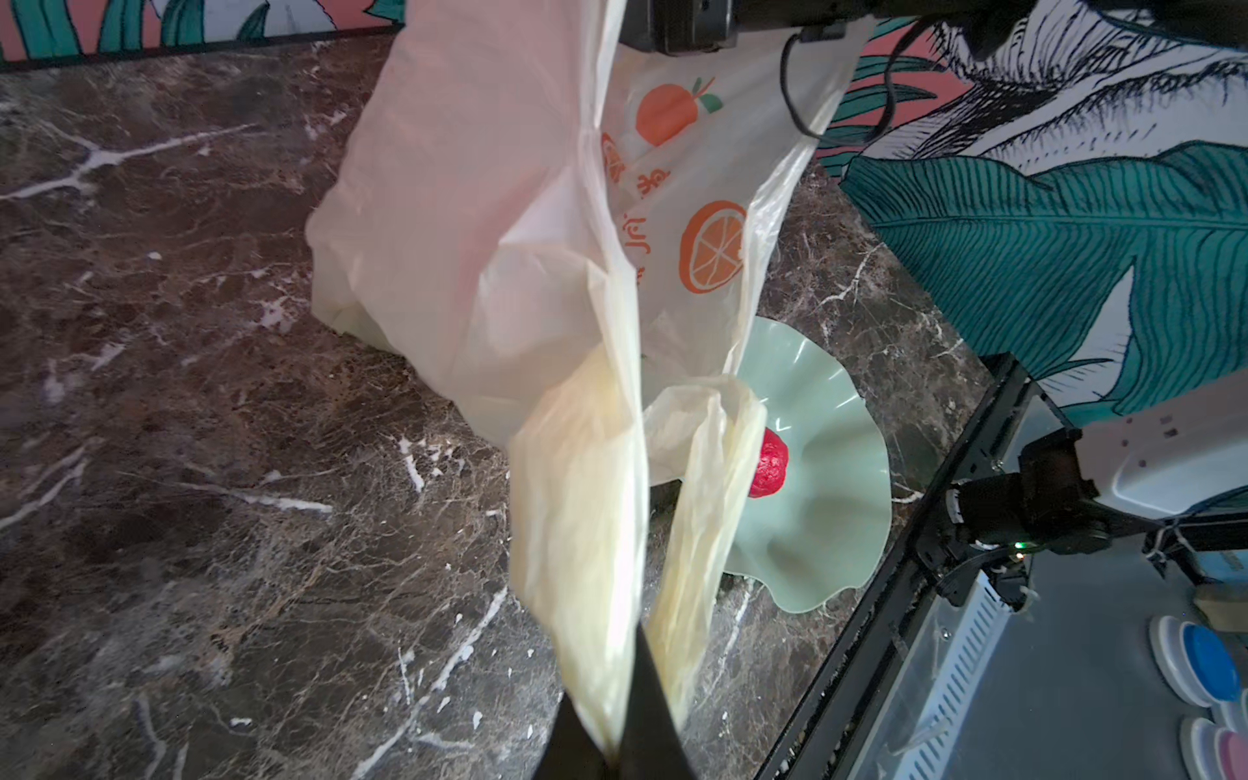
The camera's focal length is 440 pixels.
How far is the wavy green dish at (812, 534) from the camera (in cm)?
36.1
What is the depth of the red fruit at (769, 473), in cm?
33.6
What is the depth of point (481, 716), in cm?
27.5
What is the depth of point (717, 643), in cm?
34.3
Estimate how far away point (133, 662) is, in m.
0.232
